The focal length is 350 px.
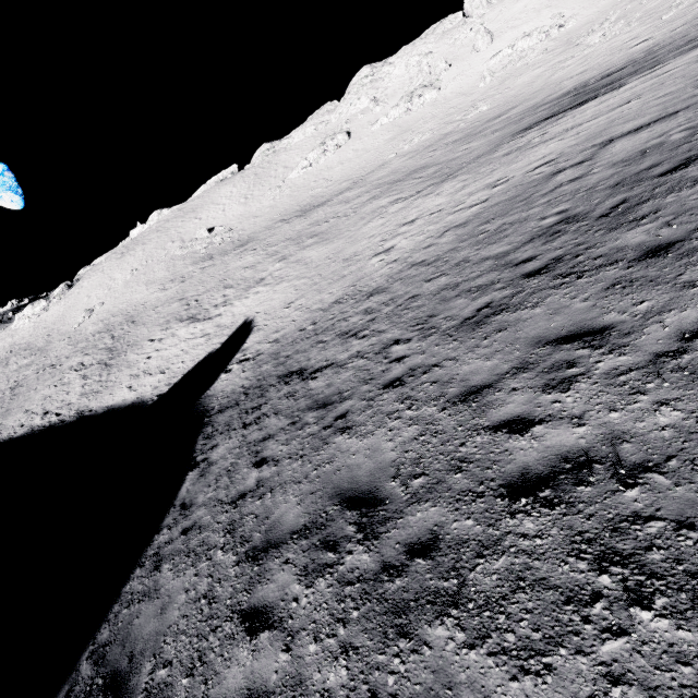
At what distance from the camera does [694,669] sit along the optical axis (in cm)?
214

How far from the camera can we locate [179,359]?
26781 mm

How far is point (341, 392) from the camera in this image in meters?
9.11

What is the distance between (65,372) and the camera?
115 feet

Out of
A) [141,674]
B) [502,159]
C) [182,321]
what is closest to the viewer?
[141,674]

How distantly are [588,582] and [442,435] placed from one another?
2.67 metres

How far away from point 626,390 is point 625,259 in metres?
3.64

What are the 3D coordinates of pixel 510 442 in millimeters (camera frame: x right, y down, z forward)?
(2090, 1203, 4504)

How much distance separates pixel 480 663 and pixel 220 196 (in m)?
74.2

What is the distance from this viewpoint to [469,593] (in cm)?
323

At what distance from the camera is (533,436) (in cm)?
437

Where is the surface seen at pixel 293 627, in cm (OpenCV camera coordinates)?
(-63, 318, 398)

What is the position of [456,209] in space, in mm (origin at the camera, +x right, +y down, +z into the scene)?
(5555, -7191, 18047)

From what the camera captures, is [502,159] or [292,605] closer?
[292,605]

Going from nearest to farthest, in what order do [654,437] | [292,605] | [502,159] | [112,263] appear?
[654,437] < [292,605] < [502,159] < [112,263]

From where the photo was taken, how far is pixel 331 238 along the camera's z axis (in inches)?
1212

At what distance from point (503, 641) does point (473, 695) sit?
1.40 ft

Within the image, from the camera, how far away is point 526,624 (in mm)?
2795

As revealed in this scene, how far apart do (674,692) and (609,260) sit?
6682mm

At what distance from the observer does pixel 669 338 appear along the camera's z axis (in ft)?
14.4

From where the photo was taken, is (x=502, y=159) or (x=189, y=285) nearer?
(x=502, y=159)

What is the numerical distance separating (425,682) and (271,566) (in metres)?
2.88

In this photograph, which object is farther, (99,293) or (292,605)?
(99,293)
